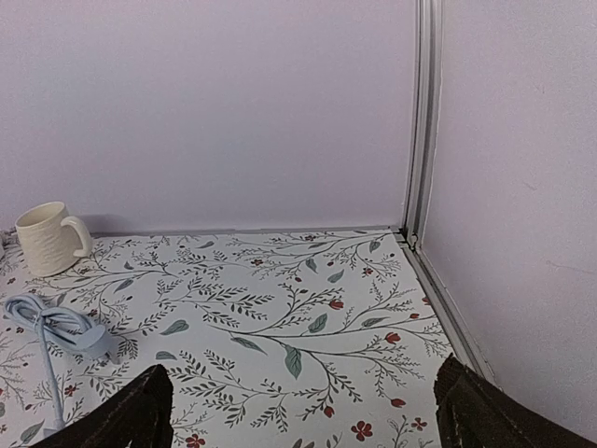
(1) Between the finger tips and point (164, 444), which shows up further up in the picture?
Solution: The finger tips are further up in the picture.
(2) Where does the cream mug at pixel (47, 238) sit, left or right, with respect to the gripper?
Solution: Confirmed: left.
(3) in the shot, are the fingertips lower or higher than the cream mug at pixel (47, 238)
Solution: The fingertips are lower in the shot.
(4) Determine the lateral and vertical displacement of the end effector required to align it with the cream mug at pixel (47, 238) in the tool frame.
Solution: The gripper should go 356 millimeters to the left and 82 millimeters down.
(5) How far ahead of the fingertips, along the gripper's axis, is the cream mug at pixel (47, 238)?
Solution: I'd say 246 millimeters.
